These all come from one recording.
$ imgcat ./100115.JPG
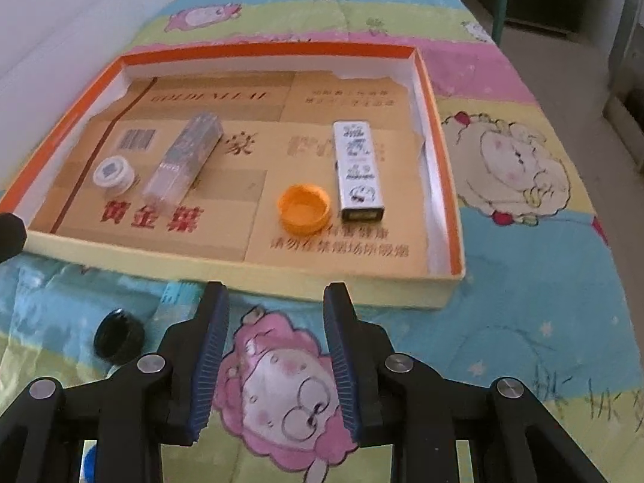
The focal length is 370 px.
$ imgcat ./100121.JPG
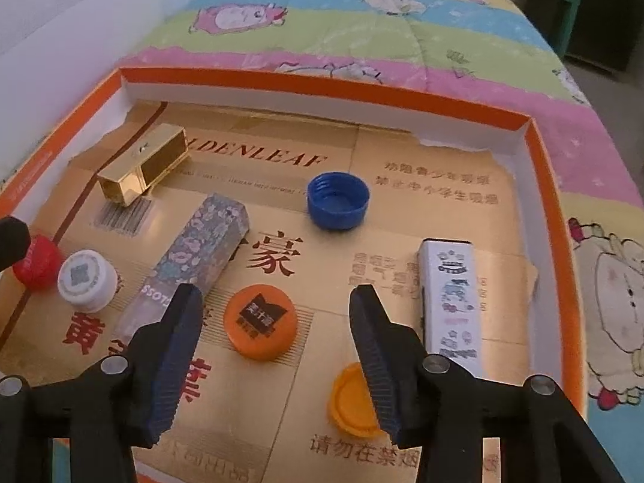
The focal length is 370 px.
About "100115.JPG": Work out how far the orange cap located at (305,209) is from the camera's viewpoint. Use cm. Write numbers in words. Twenty-two centimetres
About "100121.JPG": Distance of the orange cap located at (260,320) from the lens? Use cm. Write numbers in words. Fourteen centimetres
